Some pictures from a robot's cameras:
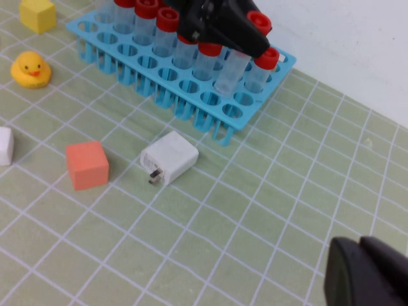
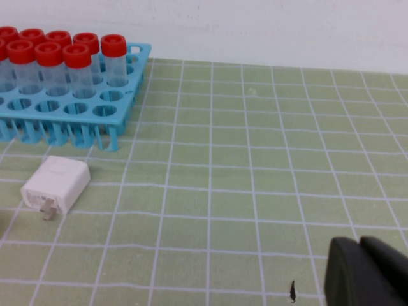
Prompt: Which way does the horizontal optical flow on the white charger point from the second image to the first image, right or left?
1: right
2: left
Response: 1

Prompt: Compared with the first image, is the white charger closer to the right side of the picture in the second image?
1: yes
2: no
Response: 2

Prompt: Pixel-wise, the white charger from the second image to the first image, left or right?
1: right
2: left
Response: 1

